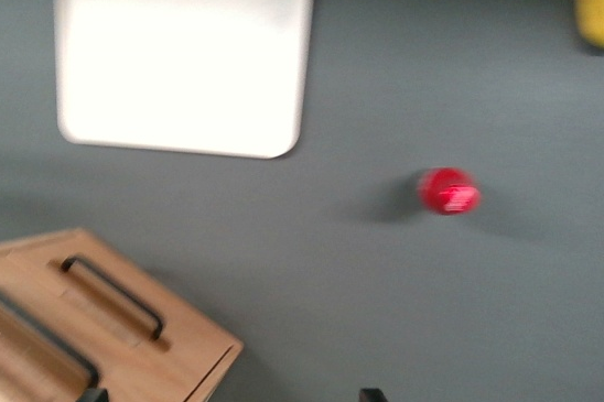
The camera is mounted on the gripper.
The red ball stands 171 mm high.
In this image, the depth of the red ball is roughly 416 mm.
